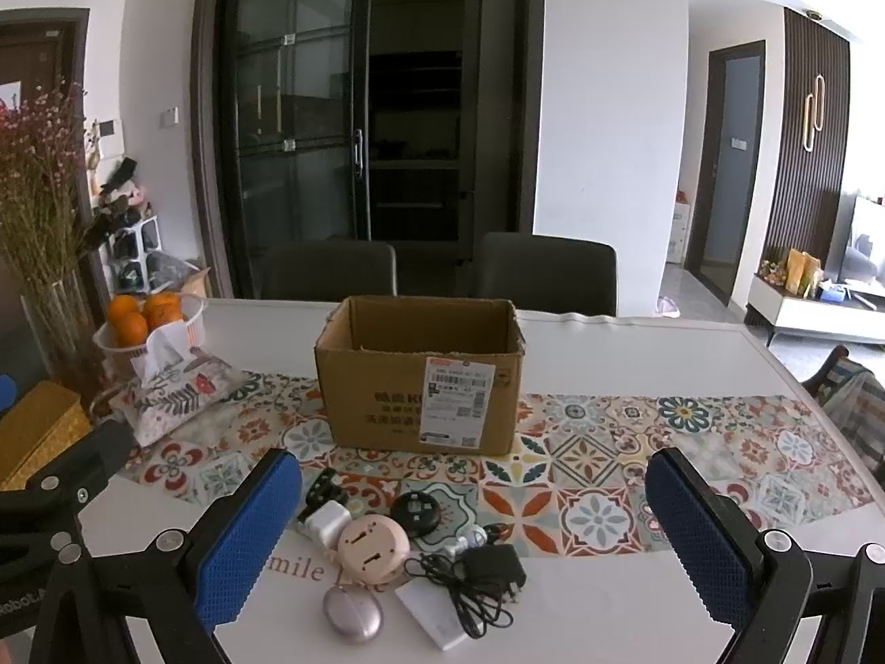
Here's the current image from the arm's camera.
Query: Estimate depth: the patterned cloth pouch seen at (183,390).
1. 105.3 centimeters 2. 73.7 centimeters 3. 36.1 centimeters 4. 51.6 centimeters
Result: 4.
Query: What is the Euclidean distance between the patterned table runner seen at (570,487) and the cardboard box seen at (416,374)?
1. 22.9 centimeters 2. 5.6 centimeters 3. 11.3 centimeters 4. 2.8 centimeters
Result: 1.
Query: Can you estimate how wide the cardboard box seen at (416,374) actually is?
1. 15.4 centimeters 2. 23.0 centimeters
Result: 2.
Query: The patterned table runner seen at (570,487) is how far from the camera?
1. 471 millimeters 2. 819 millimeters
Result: 1.
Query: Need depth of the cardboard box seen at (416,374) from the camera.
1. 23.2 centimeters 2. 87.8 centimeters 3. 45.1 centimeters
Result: 3.
